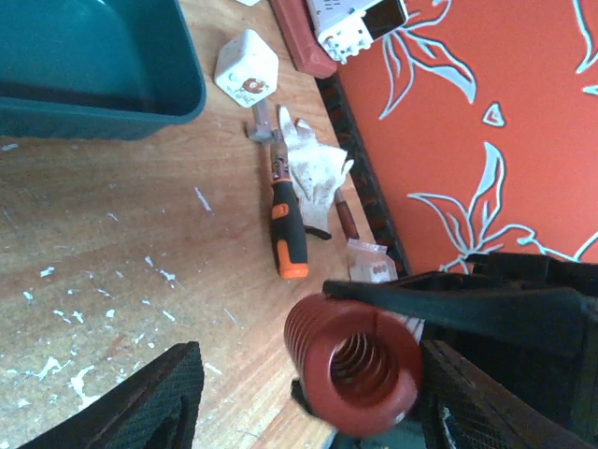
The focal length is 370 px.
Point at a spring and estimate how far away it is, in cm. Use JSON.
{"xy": [355, 360], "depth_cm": 9.8}
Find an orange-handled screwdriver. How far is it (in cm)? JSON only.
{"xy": [285, 234], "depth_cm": 41.4}
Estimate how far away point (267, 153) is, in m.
0.476
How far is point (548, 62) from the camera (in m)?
0.575
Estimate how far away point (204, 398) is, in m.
0.297
